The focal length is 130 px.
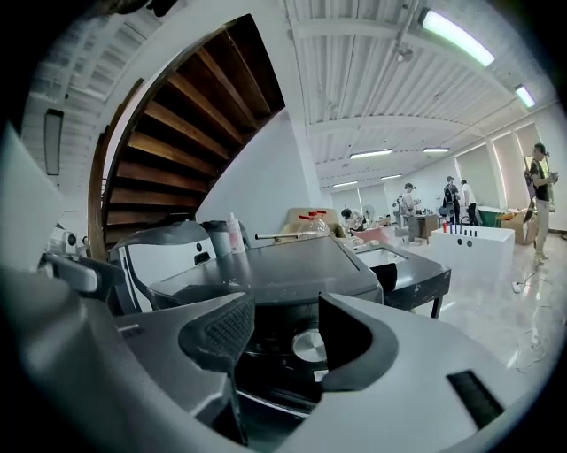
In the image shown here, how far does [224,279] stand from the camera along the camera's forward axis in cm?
28.4

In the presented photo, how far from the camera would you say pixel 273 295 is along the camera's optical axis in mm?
200

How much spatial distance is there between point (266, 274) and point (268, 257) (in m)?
0.193

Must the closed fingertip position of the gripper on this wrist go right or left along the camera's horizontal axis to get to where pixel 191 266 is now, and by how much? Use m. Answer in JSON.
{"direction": "left", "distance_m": 0.498}

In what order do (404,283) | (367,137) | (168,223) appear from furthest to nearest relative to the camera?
(367,137), (168,223), (404,283)

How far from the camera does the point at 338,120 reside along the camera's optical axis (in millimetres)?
2005

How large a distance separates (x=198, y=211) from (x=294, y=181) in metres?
1.466

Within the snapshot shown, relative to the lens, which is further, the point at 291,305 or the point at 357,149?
the point at 357,149

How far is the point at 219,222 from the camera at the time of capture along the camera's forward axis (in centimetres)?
128.5

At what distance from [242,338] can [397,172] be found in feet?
19.755

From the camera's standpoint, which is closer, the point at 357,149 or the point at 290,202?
the point at 290,202

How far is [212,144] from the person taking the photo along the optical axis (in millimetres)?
1283

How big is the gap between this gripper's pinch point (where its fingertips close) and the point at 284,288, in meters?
0.120

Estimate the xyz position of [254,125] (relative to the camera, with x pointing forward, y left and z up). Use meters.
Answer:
(1.455, 0.391, 1.327)

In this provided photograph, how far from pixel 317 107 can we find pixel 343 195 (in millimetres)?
4496

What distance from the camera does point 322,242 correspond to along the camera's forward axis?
55.2 cm

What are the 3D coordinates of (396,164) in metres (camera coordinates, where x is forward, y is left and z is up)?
(3.764, -4.042, 2.328)

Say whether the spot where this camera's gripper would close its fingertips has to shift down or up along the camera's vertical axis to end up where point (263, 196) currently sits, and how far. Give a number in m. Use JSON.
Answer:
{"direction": "up", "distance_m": 0.455}

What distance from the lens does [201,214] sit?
5.936 feet

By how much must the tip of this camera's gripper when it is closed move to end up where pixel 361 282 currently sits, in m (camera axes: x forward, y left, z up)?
(0.066, -0.119, -0.027)

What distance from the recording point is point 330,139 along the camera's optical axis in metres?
2.642

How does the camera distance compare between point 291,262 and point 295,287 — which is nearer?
point 295,287

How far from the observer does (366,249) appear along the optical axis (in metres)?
1.303

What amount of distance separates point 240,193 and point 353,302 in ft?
5.986

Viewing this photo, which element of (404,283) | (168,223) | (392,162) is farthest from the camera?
(392,162)

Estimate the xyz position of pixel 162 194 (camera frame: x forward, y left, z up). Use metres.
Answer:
(1.237, 1.452, 0.402)

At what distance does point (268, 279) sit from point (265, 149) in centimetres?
178.0
